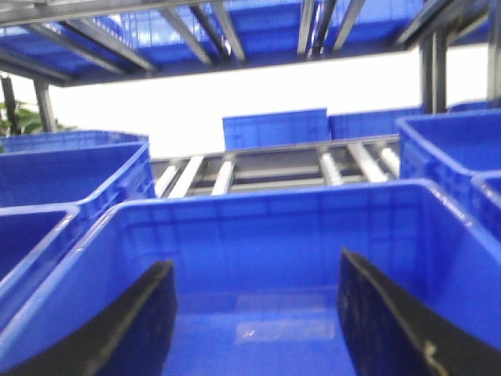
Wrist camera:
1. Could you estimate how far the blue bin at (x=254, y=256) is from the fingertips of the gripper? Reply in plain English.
I estimate 17.3 in.
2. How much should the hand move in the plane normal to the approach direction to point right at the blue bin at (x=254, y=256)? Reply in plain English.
It's 0.1 in right and 8.9 in down in the gripper's frame.
